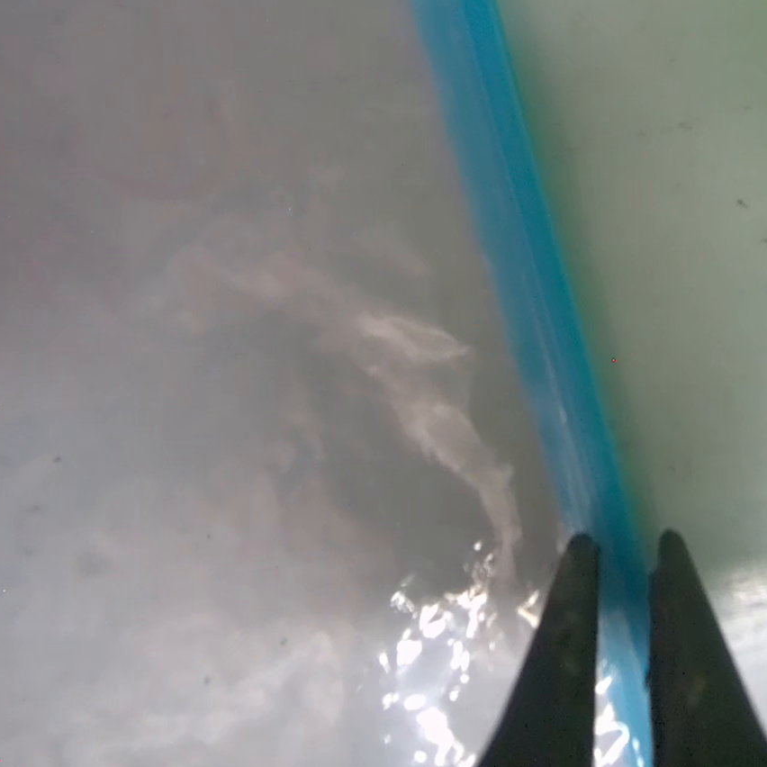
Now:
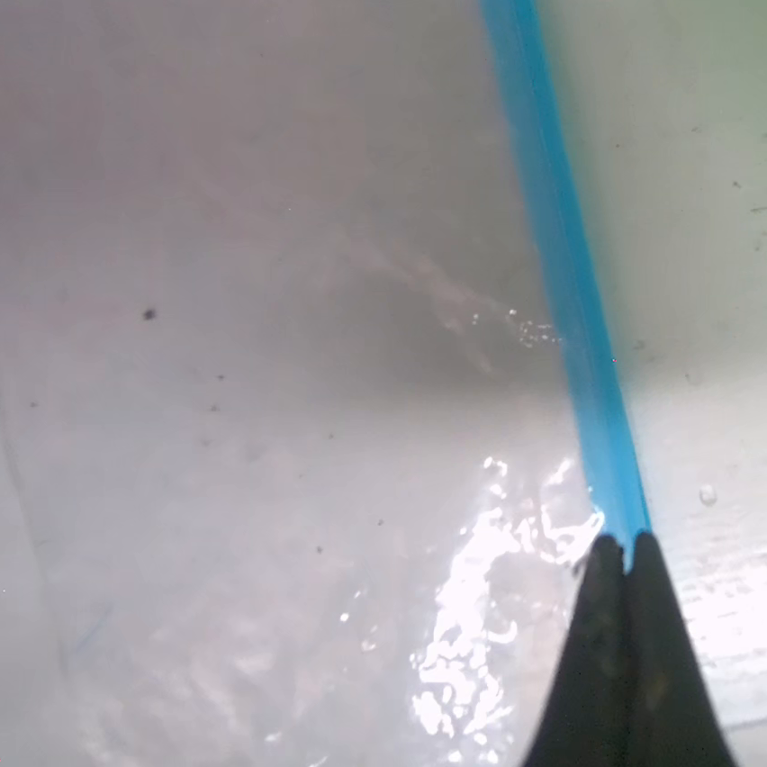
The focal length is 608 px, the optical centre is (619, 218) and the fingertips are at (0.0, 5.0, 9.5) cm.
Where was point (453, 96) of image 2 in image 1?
[355, 52]
